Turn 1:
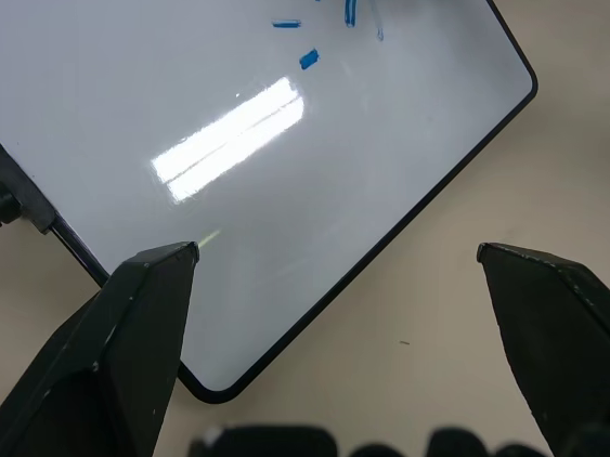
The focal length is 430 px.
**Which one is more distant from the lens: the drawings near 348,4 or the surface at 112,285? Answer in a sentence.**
The drawings near 348,4, it's more distant.

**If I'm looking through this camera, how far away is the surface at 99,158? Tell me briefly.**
Close to 12.5 cm.

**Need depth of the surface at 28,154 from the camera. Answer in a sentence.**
That's 11.6 cm.

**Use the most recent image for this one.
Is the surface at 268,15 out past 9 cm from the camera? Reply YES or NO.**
YES

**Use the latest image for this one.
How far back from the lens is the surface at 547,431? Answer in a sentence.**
That's 7.7 cm.

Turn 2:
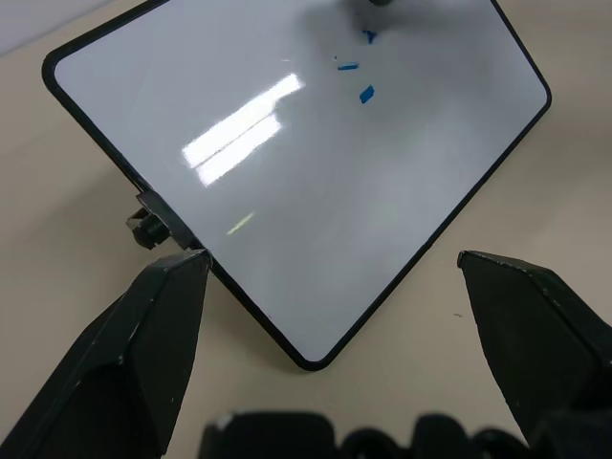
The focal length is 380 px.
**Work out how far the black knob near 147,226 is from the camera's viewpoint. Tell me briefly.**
Looks like 13.4 cm.

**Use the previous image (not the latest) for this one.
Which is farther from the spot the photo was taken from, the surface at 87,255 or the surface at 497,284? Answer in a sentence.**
The surface at 87,255 sits farther back.

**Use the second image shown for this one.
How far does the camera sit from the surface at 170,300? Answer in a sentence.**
The camera is 7.4 cm from the surface at 170,300.

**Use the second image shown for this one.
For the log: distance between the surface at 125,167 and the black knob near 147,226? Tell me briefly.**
Roughly 2.3 cm in a straight line.

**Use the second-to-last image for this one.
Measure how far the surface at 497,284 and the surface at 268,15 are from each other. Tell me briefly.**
Roughly 12.2 cm in a straight line.

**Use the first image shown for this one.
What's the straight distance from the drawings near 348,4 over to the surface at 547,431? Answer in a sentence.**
My estimate is 16.1 cm.

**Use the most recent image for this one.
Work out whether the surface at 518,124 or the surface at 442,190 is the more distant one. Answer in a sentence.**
I think the surface at 518,124.

